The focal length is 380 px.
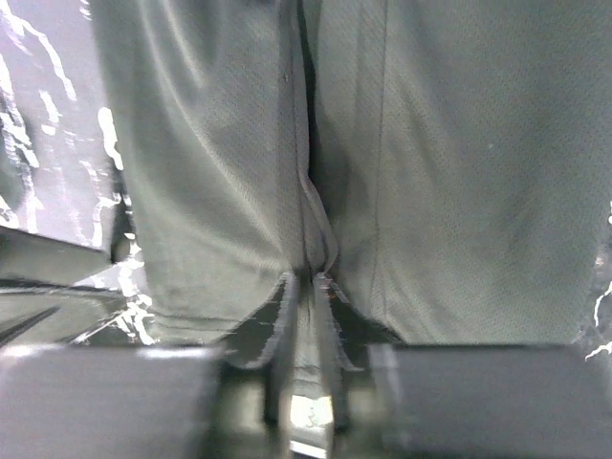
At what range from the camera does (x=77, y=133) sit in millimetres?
223

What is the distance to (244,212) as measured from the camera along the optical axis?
7.20 inches

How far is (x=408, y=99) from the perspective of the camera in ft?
0.469

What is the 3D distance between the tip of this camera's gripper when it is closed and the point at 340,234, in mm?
35

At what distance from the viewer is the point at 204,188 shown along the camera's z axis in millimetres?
198

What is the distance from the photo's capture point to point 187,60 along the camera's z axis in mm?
172

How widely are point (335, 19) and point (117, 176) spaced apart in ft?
0.509

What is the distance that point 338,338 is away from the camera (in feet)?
0.308

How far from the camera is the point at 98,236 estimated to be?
0.250 meters

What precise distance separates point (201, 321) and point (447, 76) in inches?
7.63

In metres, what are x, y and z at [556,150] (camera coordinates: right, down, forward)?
(0.086, -0.029, 0.129)

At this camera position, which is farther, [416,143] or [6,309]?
[6,309]

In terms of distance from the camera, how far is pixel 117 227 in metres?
0.239

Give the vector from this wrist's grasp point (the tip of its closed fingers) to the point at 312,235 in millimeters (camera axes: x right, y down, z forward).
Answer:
(3, -18, 14)

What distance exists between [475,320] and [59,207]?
26.9 cm

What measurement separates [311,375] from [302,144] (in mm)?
116

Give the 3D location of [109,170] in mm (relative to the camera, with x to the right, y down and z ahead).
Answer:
(-120, -38, 223)

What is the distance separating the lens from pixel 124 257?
0.807 feet

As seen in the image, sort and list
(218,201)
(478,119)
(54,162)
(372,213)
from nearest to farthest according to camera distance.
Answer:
(478,119), (372,213), (218,201), (54,162)

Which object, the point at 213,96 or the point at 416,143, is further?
the point at 213,96

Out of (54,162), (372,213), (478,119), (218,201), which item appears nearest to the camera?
(478,119)

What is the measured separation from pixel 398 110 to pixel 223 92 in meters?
0.074

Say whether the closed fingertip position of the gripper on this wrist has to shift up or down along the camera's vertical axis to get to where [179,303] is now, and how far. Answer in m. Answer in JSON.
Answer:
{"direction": "down", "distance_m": 0.025}

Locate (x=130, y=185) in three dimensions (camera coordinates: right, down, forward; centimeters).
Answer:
(-10.5, -2.8, 21.9)

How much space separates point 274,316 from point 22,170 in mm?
252

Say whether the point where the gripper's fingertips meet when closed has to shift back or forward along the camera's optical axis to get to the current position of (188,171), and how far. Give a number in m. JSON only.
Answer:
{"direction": "forward", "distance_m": 0.050}

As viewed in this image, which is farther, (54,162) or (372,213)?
(54,162)
